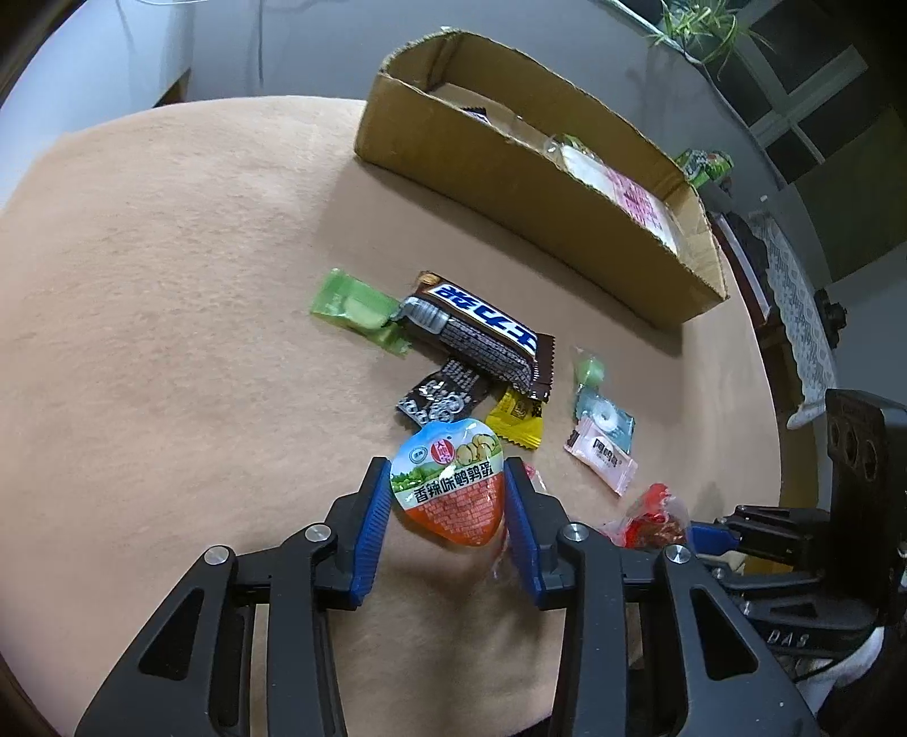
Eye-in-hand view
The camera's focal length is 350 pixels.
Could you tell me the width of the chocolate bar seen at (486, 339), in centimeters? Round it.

3

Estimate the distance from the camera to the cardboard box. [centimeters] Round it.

13

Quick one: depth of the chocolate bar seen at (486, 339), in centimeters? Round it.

14

